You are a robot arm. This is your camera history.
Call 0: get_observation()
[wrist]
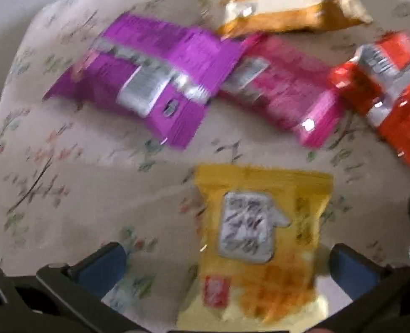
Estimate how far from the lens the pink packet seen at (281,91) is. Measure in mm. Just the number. 177
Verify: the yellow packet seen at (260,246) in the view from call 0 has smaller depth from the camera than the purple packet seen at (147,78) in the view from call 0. yes
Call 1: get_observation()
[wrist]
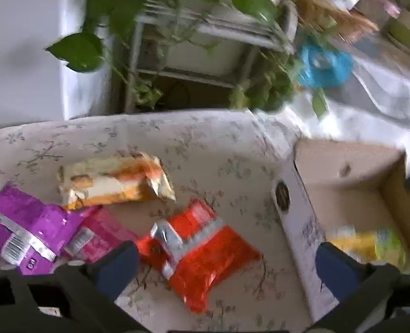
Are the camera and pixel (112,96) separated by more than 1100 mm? no
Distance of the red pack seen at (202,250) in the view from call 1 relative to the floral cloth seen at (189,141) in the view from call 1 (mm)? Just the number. 199
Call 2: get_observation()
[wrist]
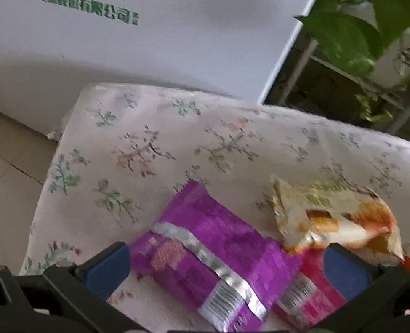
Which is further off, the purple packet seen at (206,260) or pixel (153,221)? pixel (153,221)
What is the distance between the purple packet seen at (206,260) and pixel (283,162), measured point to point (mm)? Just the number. 151
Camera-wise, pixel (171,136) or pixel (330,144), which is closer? pixel (171,136)
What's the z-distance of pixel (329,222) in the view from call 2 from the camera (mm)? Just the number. 212
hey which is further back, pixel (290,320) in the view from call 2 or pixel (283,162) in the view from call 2 pixel (283,162) in the view from call 2
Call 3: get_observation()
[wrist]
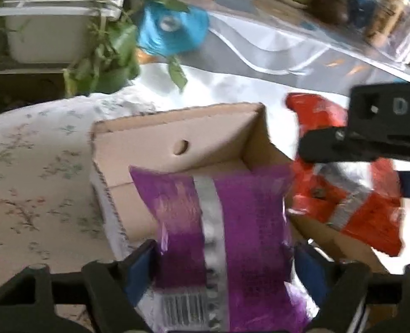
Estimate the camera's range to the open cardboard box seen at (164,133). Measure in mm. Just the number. 288
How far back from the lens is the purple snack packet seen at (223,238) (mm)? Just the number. 127
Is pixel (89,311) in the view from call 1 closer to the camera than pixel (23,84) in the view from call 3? yes
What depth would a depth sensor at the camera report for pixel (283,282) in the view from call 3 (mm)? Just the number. 121
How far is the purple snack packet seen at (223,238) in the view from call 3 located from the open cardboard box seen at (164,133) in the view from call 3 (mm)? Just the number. 178
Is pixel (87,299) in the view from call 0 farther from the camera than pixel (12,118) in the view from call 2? no
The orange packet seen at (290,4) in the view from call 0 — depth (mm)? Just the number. 184
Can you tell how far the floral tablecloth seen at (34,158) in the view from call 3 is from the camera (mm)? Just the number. 318
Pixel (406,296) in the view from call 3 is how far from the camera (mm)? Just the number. 66
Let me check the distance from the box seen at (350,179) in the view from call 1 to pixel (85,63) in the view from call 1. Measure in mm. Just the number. 356
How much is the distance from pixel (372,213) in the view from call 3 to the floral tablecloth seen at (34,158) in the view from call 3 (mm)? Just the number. 332
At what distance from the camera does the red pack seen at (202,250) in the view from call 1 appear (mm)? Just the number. 274
